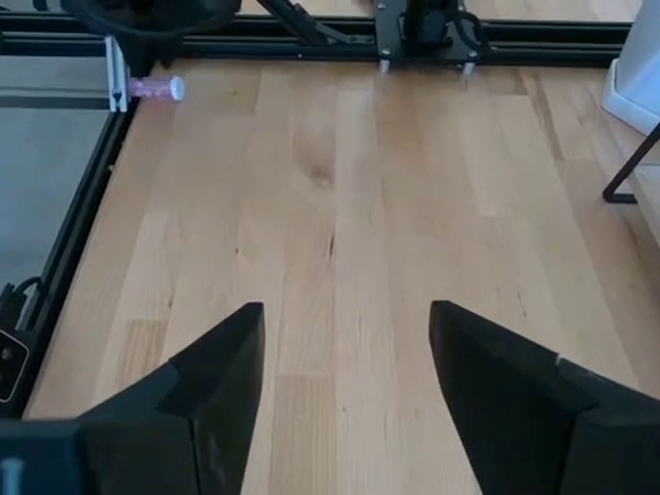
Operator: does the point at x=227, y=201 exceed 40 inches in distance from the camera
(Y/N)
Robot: N
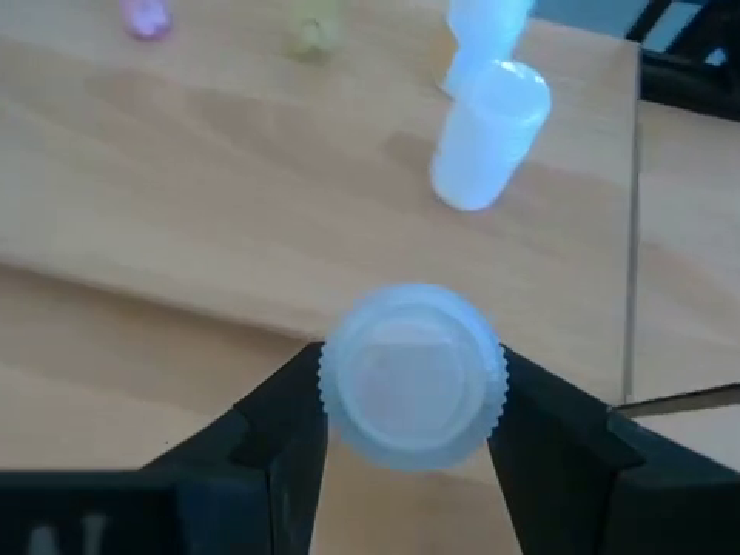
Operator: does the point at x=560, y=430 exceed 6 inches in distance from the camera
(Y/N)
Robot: N
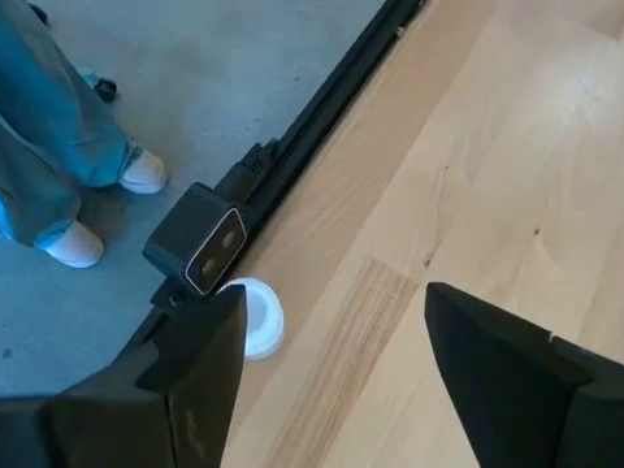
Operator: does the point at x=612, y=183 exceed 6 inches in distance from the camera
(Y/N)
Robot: Y
